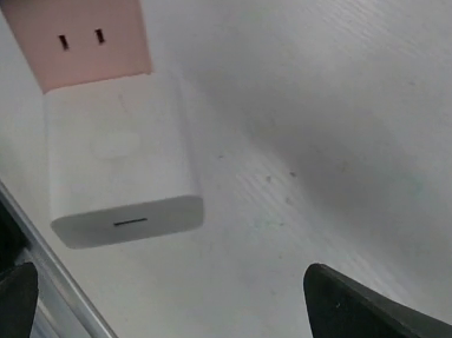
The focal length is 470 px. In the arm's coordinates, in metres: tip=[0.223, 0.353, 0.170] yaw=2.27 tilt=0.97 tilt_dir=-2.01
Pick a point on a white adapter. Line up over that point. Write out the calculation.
White adapter: at (124, 185)
Spot straight below the gripper: (307, 241)
Error right in the picture: about -0.017 m
Error up in the picture: about 0.028 m
Picture right, in the arm's axes = (cos(yaw), sin(yaw)) = (cos(2.27), sin(2.27)) = (-0.644, 0.765)
Picture up, in the arm's axes = (-sin(yaw), cos(yaw)) = (-0.765, -0.644)
Move = error right * picture right + error up * picture up = -0.017 * (-0.644, 0.765) + 0.028 * (-0.765, -0.644) = (-0.010, -0.031) m
New position = tip + move = (0.223, 0.353) + (-0.010, -0.031) = (0.213, 0.322) m
Distance to move = sqrt((-0.010)^2 + (-0.031)^2) = 0.033 m
Lined up to begin with (within 0.02 m)? 0.033 >= 0.02, so no
